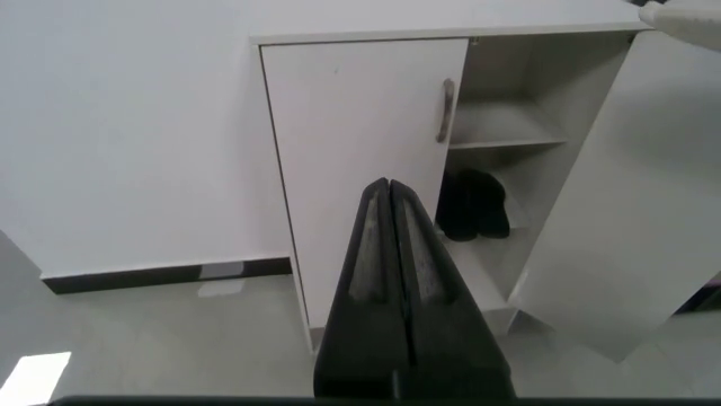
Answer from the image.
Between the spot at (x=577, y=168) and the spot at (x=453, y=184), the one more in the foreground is the spot at (x=577, y=168).
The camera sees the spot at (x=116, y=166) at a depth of 80.0 cm.
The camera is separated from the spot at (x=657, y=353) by 100.8 cm.
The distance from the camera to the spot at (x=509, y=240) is 91.6 cm.
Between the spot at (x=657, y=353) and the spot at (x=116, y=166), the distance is 147.6 cm.
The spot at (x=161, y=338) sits 98.4 cm from the camera.
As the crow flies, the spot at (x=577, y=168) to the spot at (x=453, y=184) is 26.2 cm.
